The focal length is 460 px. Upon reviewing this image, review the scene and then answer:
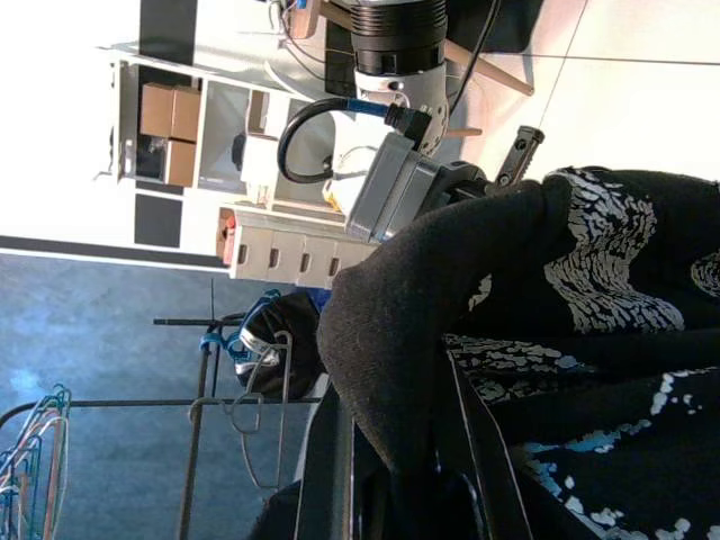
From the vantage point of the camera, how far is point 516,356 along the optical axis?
10.4 centimetres

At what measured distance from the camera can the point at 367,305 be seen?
7.1 cm

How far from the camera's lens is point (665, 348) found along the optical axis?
0.389ft

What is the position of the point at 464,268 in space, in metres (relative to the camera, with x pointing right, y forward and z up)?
(0.018, 0.080, 0.000)

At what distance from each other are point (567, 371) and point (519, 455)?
2.8 centimetres

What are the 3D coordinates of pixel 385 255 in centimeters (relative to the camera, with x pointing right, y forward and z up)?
(0.4, 7.7, 0.2)

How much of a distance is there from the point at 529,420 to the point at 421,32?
22.3 centimetres

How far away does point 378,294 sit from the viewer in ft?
0.236

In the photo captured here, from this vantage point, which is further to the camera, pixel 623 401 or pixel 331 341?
pixel 623 401

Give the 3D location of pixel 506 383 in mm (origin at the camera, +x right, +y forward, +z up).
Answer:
(32, 101, -26)

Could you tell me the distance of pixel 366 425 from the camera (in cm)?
6.6

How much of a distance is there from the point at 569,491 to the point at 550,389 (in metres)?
0.022

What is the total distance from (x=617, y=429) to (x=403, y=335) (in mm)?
65

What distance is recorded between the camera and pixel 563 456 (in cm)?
10.2

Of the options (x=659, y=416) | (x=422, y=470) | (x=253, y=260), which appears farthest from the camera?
(x=253, y=260)

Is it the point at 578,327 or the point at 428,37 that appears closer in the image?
the point at 578,327

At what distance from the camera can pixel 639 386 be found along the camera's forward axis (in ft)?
0.322

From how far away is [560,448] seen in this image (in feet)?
0.334

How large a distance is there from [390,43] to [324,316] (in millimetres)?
220

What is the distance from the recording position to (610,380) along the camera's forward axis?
115mm

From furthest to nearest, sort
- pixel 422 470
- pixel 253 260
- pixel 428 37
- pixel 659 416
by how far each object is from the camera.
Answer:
pixel 253 260, pixel 428 37, pixel 659 416, pixel 422 470

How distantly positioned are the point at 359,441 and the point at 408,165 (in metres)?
0.155

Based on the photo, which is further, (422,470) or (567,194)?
(567,194)
